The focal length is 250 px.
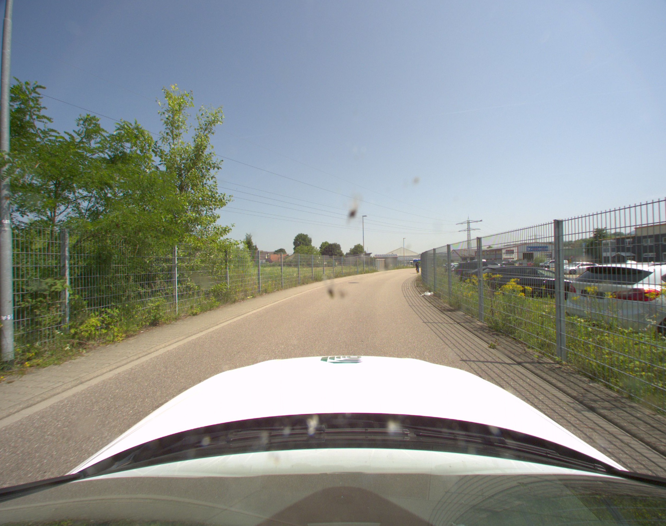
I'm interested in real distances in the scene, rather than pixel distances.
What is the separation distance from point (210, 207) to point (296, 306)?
4.87 m

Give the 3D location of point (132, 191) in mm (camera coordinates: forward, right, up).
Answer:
(5551, -4569, 1543)

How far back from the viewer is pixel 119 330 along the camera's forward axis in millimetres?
5001

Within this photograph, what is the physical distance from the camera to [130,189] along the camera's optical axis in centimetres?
466

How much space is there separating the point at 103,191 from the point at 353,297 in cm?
855

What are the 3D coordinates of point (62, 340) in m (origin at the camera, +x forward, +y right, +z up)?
(4.08, -4.51, -1.28)

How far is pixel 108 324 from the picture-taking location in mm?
5088

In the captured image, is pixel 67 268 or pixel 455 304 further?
pixel 455 304

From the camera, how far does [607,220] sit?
113 inches

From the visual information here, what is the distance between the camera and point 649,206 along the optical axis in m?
2.45

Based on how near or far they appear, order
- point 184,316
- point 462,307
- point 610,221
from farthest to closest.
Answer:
point 462,307 → point 184,316 → point 610,221

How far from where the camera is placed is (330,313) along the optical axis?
24.6 ft

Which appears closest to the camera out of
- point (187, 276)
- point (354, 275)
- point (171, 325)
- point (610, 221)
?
point (610, 221)

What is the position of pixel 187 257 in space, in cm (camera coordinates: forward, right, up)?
(766, -460, 11)

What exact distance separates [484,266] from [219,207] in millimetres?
9072

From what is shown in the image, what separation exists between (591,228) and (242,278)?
11.2 m

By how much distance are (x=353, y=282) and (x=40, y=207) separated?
51.2 ft

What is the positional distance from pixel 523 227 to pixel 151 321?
808cm

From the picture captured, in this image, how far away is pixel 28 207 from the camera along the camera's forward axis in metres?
4.56

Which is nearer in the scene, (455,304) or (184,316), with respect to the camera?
(184,316)

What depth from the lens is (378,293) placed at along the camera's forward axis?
12.1m

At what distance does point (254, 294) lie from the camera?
36.3 feet
